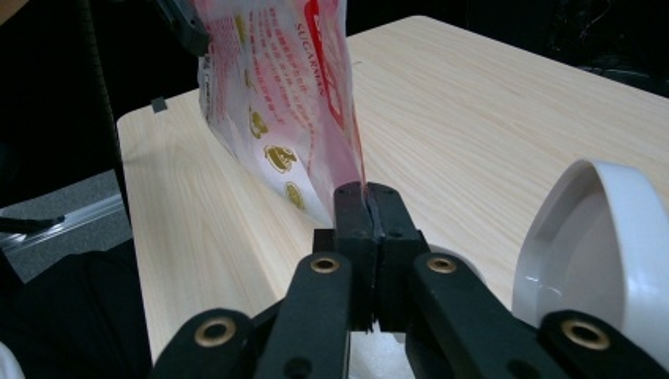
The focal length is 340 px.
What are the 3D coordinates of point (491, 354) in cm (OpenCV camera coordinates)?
(2.3, 2.4, 5.0)

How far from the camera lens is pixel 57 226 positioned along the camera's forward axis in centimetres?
124.1

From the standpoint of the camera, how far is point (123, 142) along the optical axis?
1.554 feet

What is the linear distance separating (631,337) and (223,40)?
18.8 cm

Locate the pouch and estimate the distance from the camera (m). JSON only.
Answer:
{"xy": [284, 87], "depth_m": 0.135}

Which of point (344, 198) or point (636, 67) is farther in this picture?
point (636, 67)

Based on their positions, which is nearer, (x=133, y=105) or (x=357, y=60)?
(x=357, y=60)

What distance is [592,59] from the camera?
156.8 centimetres

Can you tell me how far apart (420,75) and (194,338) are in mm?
512

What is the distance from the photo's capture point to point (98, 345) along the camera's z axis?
34.1cm

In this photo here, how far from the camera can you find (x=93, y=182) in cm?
140.8

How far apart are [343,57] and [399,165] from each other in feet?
0.942

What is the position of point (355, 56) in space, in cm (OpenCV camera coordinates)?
(3.8, -22.6, 57.7)

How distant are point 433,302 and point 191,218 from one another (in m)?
0.331

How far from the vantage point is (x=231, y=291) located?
0.934 ft

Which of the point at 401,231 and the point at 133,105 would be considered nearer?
the point at 401,231

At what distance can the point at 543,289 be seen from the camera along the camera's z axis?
13.6 cm

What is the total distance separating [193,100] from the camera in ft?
1.752
